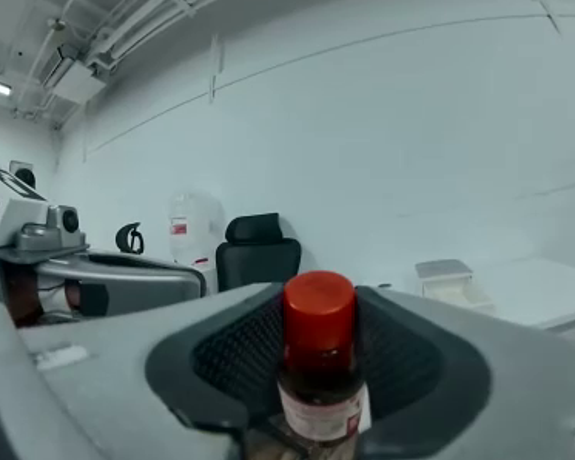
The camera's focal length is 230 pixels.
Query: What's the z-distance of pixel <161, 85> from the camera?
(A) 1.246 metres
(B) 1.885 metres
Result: (B)
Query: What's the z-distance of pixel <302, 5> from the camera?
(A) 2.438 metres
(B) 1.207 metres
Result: (B)
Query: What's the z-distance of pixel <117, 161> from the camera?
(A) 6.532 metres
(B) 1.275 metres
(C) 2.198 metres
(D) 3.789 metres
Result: (C)
